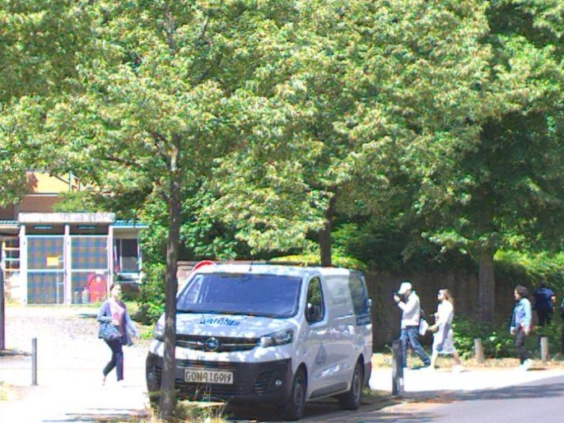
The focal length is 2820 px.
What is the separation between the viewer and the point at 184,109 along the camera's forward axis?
30.8 meters

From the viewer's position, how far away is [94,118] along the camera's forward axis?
102 ft

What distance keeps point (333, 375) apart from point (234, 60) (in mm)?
4664

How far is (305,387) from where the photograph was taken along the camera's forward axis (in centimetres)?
3425

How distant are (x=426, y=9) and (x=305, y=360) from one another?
7408 mm

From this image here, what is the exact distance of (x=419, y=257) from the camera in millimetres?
65018

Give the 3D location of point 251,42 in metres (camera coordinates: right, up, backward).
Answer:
(-0.35, 1.89, -31.88)

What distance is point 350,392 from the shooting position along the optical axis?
3588 centimetres

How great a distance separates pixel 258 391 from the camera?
1348 inches

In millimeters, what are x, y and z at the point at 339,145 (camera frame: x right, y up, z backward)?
(781, 896, -38441)

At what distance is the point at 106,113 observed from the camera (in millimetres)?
31403

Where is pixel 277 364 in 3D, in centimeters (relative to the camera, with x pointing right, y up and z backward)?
(-6, -185, -3410)

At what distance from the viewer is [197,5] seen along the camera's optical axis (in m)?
32.7

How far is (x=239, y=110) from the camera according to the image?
103 ft
